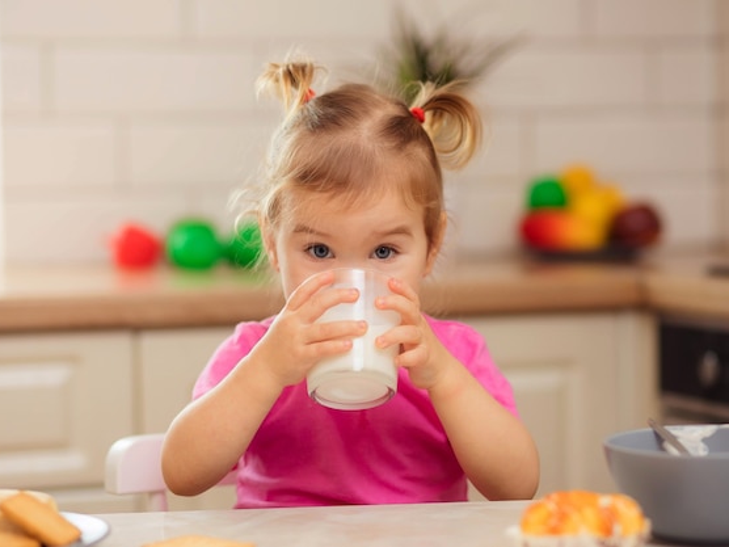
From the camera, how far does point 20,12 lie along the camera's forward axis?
8.09ft

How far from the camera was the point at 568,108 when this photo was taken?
2.72 meters

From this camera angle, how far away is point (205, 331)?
1983 mm

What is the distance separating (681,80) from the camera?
2.77 metres

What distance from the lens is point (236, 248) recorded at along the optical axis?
2359 millimetres

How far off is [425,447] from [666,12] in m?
1.70

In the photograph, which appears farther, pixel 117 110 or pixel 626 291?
pixel 117 110

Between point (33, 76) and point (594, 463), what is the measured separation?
130 cm

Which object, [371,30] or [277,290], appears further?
[371,30]

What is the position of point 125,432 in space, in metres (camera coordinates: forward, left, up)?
(1.96, 0.37, -0.25)

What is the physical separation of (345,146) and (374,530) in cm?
51

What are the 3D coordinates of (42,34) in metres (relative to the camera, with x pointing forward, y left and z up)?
(2.48, 0.63, 0.47)

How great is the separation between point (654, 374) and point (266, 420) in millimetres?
962

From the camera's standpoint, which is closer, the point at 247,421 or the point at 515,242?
the point at 247,421

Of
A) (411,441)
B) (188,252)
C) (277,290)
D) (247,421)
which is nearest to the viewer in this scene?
(247,421)

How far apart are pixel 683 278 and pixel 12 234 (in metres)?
1.30

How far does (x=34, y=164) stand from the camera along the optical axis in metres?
2.48

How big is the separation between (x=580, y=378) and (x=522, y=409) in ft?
0.38

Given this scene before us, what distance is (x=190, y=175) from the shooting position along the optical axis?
8.35 feet

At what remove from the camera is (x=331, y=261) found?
1.20m

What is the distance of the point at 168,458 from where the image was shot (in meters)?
1.19

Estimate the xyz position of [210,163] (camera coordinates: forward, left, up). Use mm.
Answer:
(2550, 311, 222)

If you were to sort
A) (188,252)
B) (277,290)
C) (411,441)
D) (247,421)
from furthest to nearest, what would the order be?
(188,252) → (277,290) → (411,441) → (247,421)
